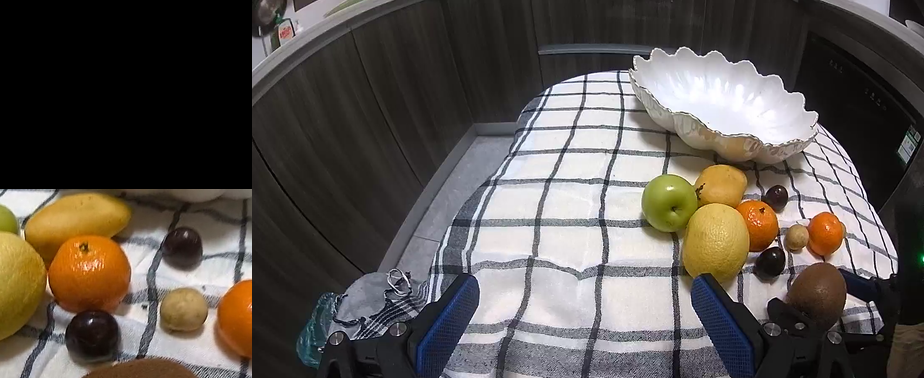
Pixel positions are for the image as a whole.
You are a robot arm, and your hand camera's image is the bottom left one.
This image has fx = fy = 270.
[INFO] the small tan fruit at pixel 184,310_width (cm): 3
